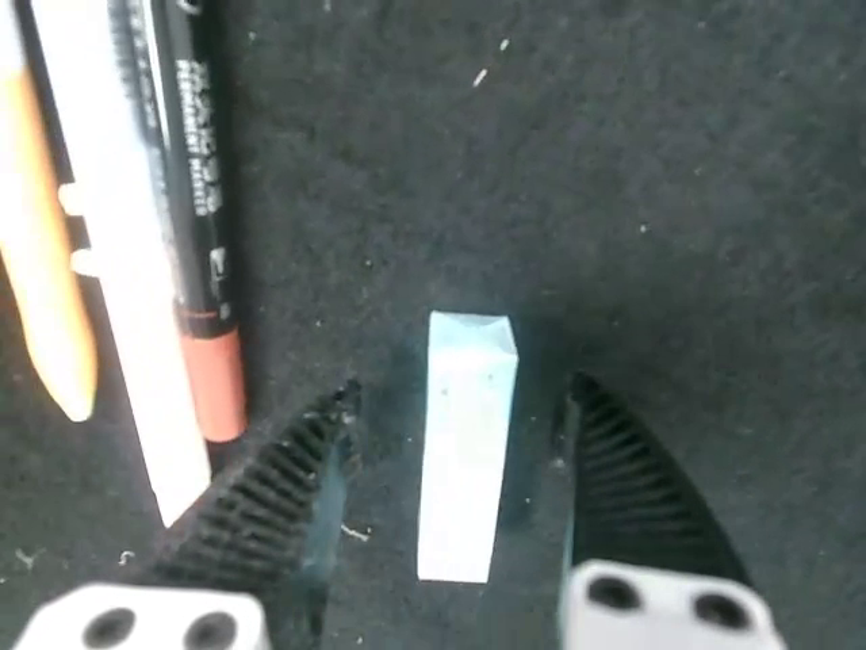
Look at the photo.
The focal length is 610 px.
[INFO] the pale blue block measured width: 0.016 m
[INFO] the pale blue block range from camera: 0.122 m
